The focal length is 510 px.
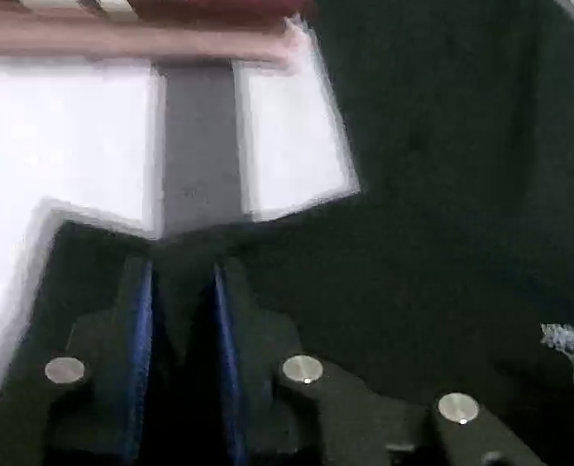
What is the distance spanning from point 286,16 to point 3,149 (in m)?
0.149

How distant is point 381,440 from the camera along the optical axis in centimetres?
6.8

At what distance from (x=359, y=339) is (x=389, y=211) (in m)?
0.069

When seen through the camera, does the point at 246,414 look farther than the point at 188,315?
No

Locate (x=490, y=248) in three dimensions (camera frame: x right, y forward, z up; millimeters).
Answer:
(115, 273, -12)

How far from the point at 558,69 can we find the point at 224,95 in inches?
12.17

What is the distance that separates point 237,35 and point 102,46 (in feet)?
0.216

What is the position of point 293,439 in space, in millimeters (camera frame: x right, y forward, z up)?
(2, 71, -31)

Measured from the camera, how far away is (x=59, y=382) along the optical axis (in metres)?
0.072

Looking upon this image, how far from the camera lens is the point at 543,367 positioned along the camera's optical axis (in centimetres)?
24.8

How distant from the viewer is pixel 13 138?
20.4 centimetres

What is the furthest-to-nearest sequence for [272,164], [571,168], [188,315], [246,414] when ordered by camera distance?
[571,168], [272,164], [188,315], [246,414]

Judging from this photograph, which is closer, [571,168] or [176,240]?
[176,240]

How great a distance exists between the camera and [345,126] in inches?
10.61

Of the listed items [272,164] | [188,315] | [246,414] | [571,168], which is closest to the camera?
[246,414]

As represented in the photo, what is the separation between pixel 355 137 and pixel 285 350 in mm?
193

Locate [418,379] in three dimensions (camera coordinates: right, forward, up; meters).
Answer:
(0.061, 0.222, -0.068)

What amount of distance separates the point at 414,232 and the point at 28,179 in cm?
18.6

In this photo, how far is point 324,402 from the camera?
0.076m

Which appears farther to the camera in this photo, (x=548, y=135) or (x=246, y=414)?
(x=548, y=135)

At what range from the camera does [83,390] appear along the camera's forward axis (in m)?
0.073

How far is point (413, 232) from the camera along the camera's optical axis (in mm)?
254

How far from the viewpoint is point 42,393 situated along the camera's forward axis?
0.069 m
